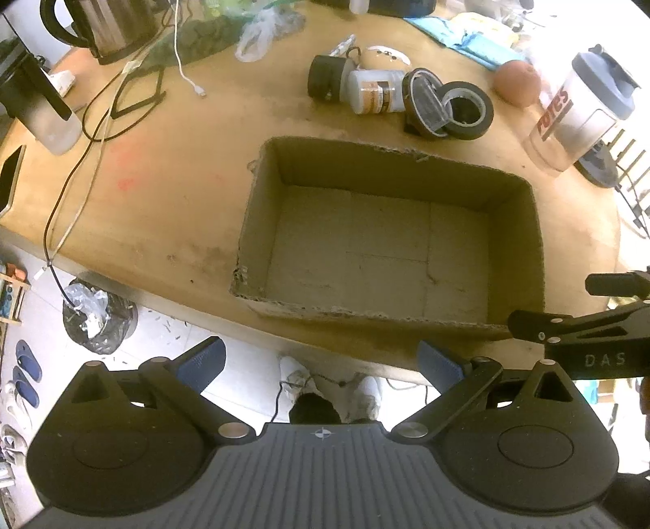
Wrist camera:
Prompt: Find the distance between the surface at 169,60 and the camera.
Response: Roughly 13.9in from the viewpoint.

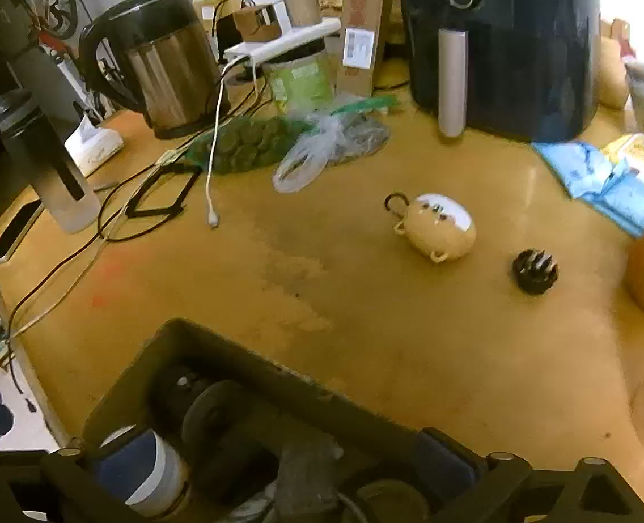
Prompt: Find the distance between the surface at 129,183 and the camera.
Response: Roughly 24.4in from the viewpoint.

